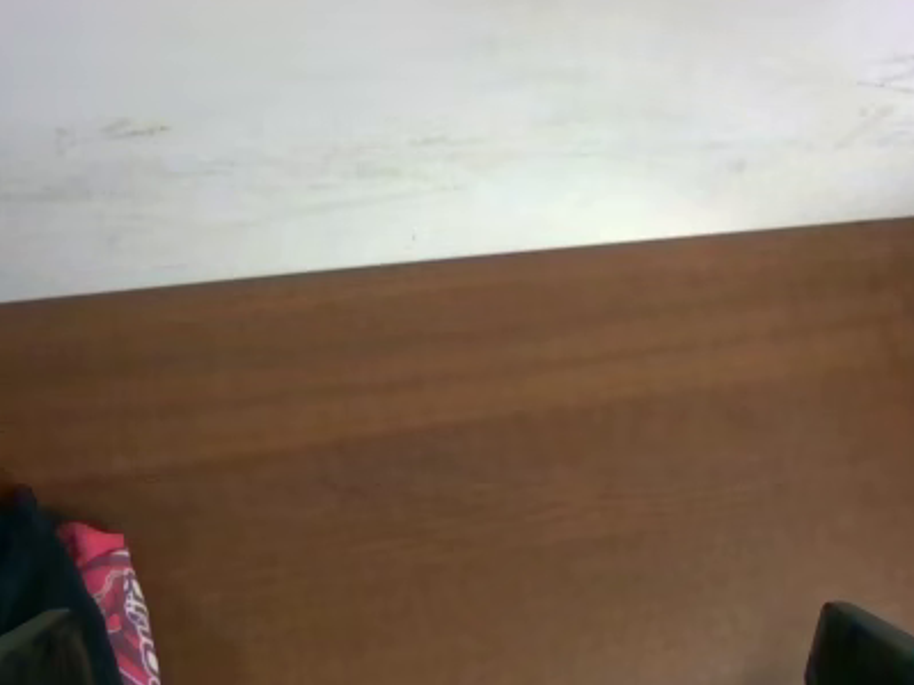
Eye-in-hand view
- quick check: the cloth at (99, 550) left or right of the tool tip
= left
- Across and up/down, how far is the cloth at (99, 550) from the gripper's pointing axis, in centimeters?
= left by 22.5, then down by 22.8
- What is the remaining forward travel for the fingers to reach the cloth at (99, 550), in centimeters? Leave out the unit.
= 30.2
